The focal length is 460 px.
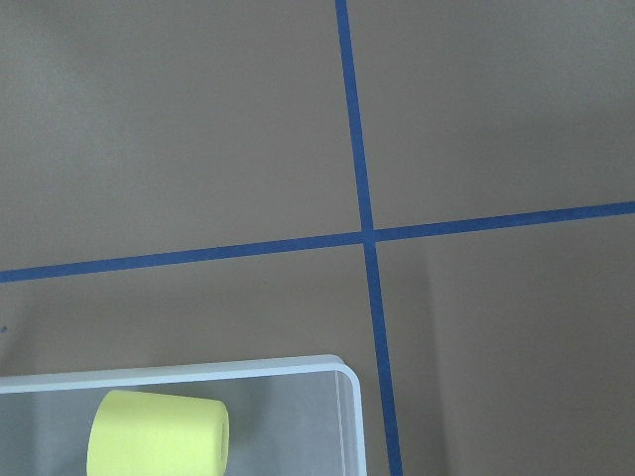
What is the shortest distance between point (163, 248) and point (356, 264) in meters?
0.164

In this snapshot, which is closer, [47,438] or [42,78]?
[47,438]

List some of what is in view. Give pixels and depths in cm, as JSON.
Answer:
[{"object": "cup", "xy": [160, 433], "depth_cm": 31.7}]

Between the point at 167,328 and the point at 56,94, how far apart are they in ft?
0.763

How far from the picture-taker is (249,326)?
38.2 cm

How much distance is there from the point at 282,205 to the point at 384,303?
118 millimetres

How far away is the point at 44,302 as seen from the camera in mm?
394

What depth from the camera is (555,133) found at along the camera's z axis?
1.250 feet

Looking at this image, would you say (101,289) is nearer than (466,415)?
No

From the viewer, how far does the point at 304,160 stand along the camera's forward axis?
392 mm

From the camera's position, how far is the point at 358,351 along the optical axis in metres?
0.374

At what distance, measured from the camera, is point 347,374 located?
27.2cm

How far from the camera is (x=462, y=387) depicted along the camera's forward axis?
366mm

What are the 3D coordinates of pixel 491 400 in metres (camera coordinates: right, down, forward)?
(0.137, 0.126, 0.364)

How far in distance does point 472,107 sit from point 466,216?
3.65 inches

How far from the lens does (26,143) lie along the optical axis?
40.9cm

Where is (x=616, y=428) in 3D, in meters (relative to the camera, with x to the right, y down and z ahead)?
(0.232, 0.146, 0.356)
